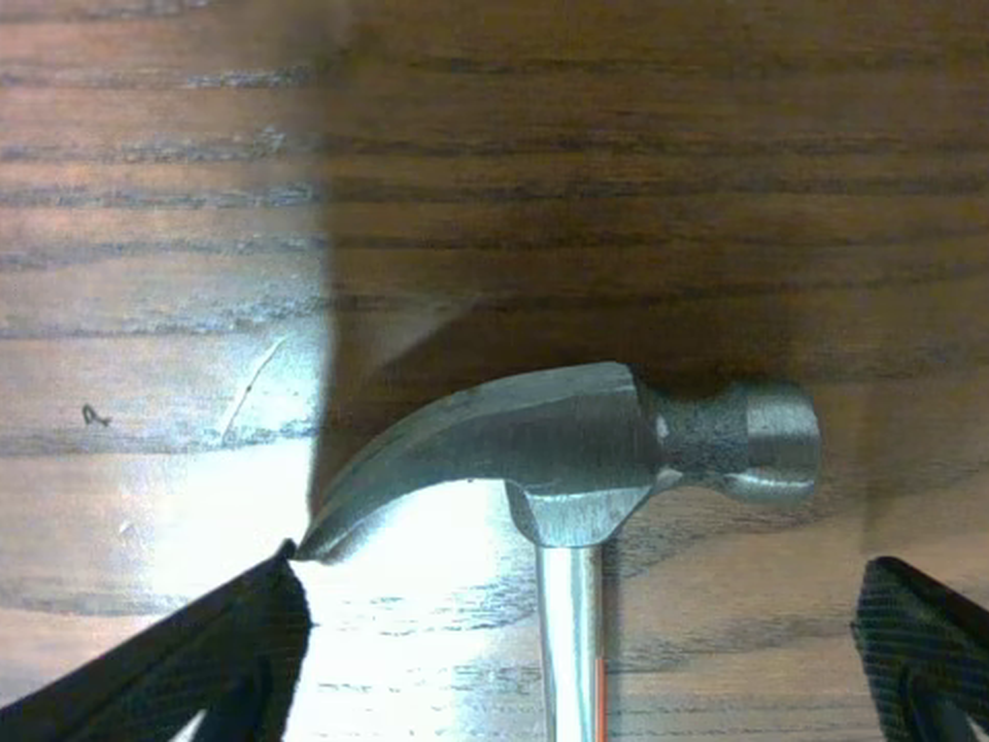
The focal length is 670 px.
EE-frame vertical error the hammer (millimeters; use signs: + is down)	-30
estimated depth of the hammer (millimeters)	81
